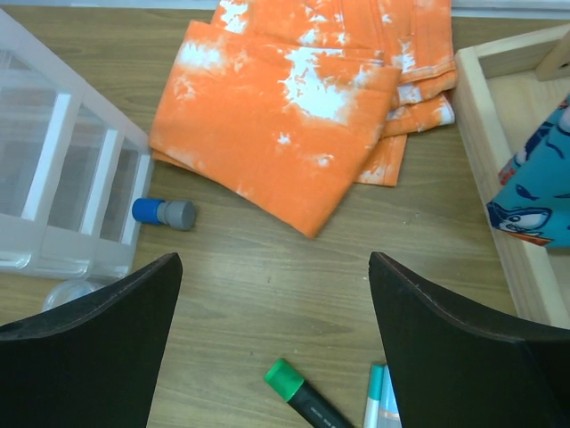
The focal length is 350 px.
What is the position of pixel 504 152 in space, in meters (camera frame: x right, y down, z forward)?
(0.202, -0.059, 0.322)

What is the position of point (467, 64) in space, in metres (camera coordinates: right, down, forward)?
(0.180, -0.151, 0.346)

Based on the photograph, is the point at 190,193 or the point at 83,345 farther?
the point at 190,193

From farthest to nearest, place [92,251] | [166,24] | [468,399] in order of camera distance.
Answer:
1. [166,24]
2. [92,251]
3. [468,399]

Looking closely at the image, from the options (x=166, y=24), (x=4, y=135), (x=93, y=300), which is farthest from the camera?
(x=166, y=24)

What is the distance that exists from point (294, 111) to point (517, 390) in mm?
362

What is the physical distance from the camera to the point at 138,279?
11.2 cm

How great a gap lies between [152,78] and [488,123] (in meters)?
0.400

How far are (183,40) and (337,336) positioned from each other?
0.418 m

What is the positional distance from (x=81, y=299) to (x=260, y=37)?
0.382 m

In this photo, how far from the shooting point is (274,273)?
377mm

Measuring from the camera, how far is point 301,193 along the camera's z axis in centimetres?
36.8

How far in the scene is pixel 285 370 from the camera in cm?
34.1

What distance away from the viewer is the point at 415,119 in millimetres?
378

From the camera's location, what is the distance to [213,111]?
1.291ft

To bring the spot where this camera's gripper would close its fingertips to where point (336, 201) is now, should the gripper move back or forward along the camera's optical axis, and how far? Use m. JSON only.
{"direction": "forward", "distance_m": 0.218}

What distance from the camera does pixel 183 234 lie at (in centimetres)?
40.1

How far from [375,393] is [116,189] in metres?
0.334

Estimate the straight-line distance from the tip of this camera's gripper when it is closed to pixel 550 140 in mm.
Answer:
189

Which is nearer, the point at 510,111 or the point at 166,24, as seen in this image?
the point at 510,111

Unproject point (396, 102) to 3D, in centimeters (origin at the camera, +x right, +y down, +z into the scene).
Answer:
(11.7, -12.1, 37.4)

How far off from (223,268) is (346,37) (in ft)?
0.926

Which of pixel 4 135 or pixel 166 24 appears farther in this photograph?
pixel 166 24

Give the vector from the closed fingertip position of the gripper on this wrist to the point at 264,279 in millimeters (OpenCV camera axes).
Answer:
(-18, 49, 228)

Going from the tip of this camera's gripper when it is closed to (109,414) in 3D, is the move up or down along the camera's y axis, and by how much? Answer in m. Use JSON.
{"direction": "down", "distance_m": 0.033}

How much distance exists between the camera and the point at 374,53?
0.351 metres

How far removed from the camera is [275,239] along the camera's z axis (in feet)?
1.265
